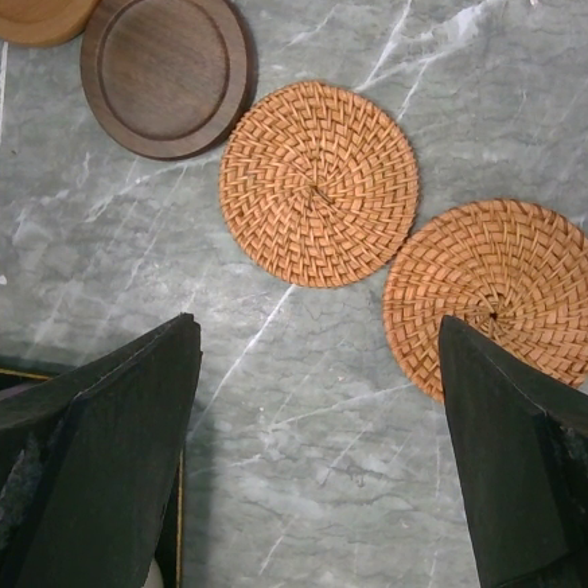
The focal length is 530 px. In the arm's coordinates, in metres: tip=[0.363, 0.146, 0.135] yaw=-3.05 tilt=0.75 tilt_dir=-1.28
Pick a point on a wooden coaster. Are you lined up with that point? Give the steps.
Wooden coaster: at (167, 46)
Spot straight below the gripper: (369, 269)
Offset right in the image ≈ -0.099 m
Offset up in the image ≈ 0.107 m
Image right, in the arm's axes = (cos(yaw), sin(yaw)) = (cos(-3.05), sin(-3.05)) = (-0.996, -0.091)
Image up, in the arm's axes = (-sin(yaw), cos(yaw)) = (0.091, -0.996)
Move = offset right × image right + offset up × image up = -0.099 × (-0.996, -0.091) + 0.107 × (0.091, -0.996) = (0.108, -0.098) m
New position = tip + move = (0.363, 0.146) + (0.108, -0.098) = (0.471, 0.048) m
Length of the move = √(0.108² + (-0.098)²) = 0.146 m
Lined up (within 0.02 m)? 0.146 ≥ 0.02, so no
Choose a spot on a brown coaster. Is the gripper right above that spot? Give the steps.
Brown coaster: at (505, 265)
Spot straight below the gripper: (369, 269)
Offset right in the image ≈ 0.065 m
Offset up in the image ≈ 0.003 m
Image right, in the arm's axes = (cos(yaw), sin(yaw)) = (cos(-3.05), sin(-3.05)) = (-0.996, -0.091)
Image up, in the arm's axes = (-sin(yaw), cos(yaw)) = (0.091, -0.996)
Move = offset right × image right + offset up × image up = 0.065 × (-0.996, -0.091) + 0.003 × (0.091, -0.996) = (-0.064, -0.009) m
New position = tip + move = (0.363, 0.146) + (-0.064, -0.009) = (0.299, 0.137) m
Length of the move = √((-0.064)² + (-0.009)²) = 0.065 m
Lined up (within 0.02 m)? 0.065 ≥ 0.02, so no
